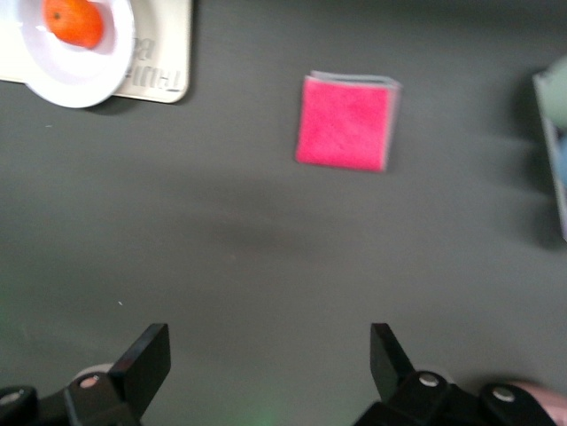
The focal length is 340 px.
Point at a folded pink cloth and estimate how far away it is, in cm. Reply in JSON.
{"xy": [345, 122], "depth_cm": 45.7}
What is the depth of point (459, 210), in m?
0.473
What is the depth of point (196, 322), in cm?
61.8
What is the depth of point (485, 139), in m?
0.443
